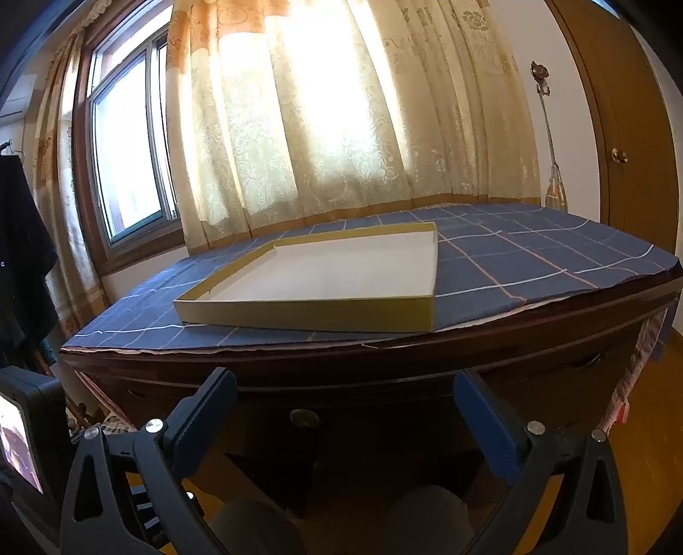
In this image, is the spot at column 252, row 352 over 20 inches away from the camera? Format: JSON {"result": false}
The spot at column 355, row 77 vs the spot at column 189, row 235: is the first one nearer the camera? Format: JSON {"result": true}
The spot at column 276, row 331 — depth? I need it in inches. Format: JSON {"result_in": 9.2}
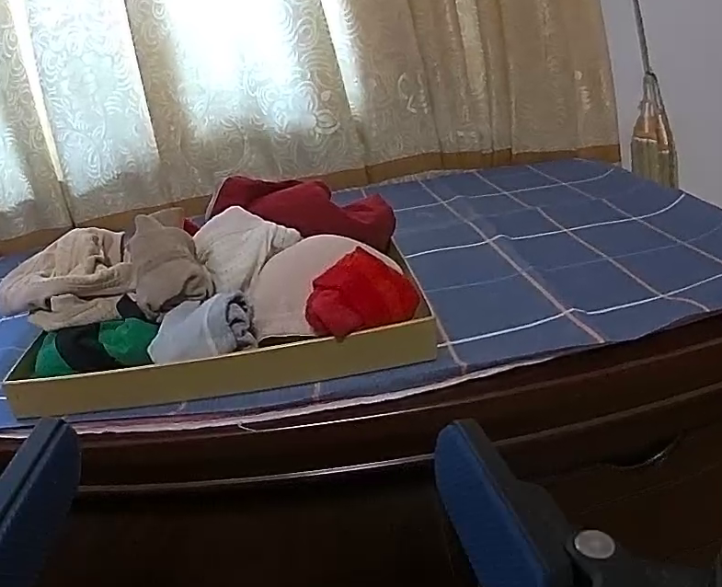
In this image, is the spot at column 487, row 552 over 2 inches away from the camera? Format: JSON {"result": true}
The spot at column 220, row 435 vs the spot at column 10, row 164: is the first one nearer the camera? Format: JSON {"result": true}
The spot at column 648, row 45 — depth? I need it in inches. Format: JSON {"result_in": 31.8}
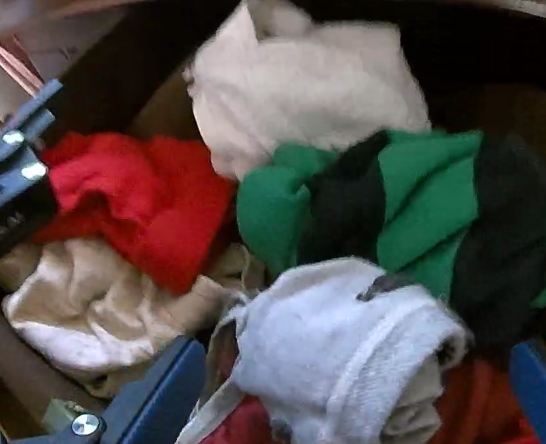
In this image, is the spot at column 428, row 249 over 10 inches away from the camera? Format: JSON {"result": false}
The spot at column 281, row 237 vs the spot at column 144, row 285: is the first one nearer the camera? Format: JSON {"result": true}
The spot at column 289, row 375 — depth? I need it in inches. Format: JSON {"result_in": 4.4}
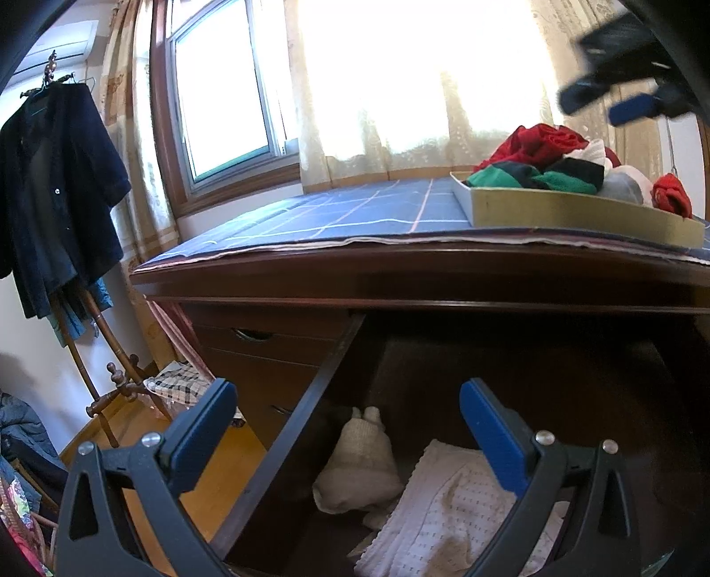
In this image, is the spot at column 574, row 311 over 13 inches away from the camera? Format: JSON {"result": false}
The spot at column 116, row 345 vs the spot at column 450, row 96: is the first one nearer the camera? Format: JSON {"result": false}
The spot at column 162, row 369 — depth? I need it in inches. Format: JSON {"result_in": 48.1}
